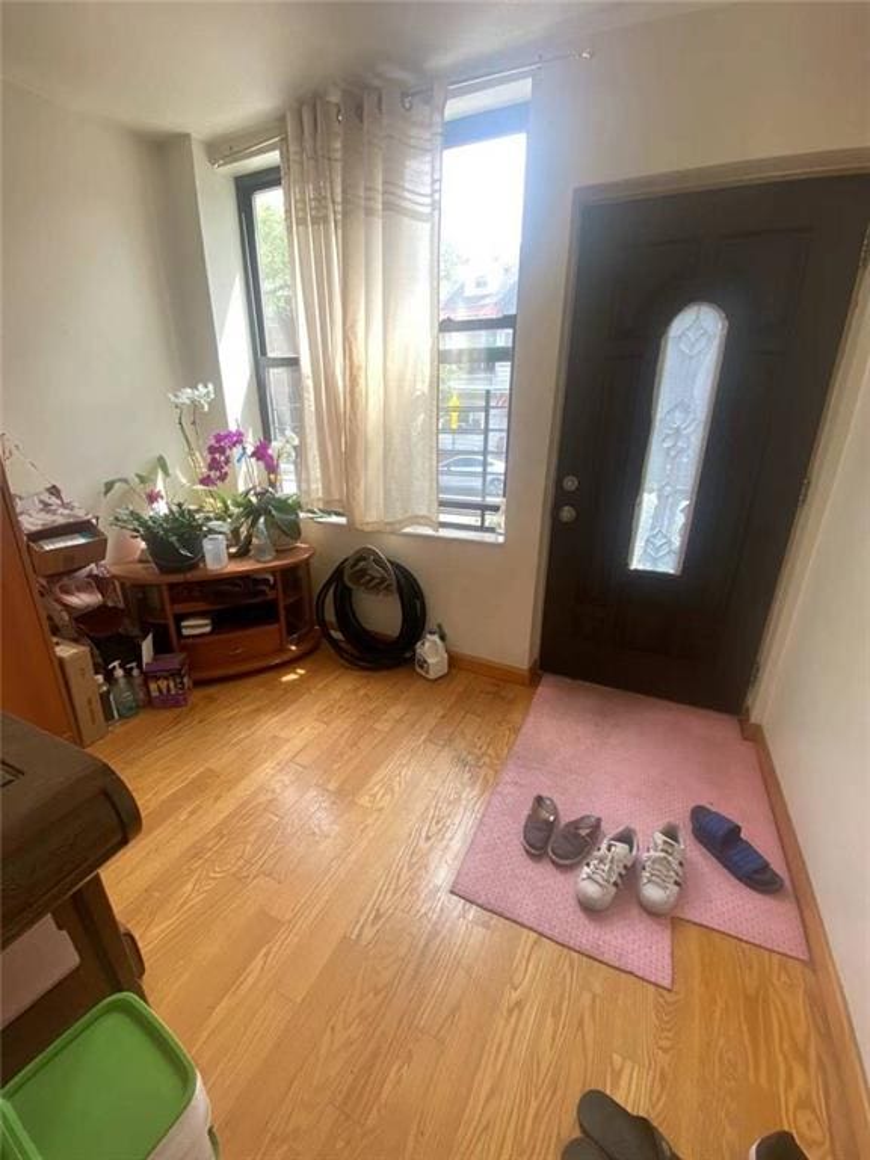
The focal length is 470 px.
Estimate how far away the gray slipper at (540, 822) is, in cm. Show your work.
Edge pixels: (550, 797), (529, 856)
Actual span parallel to the image plane ≈ 20.3 cm
Span in the image = √((550 − 529)² + (856 − 797)²) = 63 px
Distance = focal length × actual span / span in the image = 470 × 20.3 / 63 = 151.4 cm
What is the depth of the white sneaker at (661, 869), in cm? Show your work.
Edge pixels: (664, 823), (659, 916)
Actual span parallel to the image plane ≈ 26.7 cm
Span in the image = √((664 − 659)² + (916 − 823)²) = 93 px
Distance = focal length × actual span / span in the image = 470 × 26.7 / 93 = 134.9 cm
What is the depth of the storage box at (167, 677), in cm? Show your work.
Edge pixels: (167, 653), (167, 707)
Actual span parallel to the image plane ≈ 24.4 cm
Span in the image = 707 − 653 = 54 px
Distance = focal length × actual span / span in the image = 470 × 24.4 / 54 = 212.4 cm
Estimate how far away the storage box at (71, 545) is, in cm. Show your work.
Edge pixels: (30, 557), (107, 537)
Actual span parallel to the image plane ≈ 32.8 cm
Span in the image = √((107 − 30)² + (557 − 537)²) = 80 px
Distance = focal length × actual span / span in the image = 470 × 32.8 / 80 = 192.7 cm
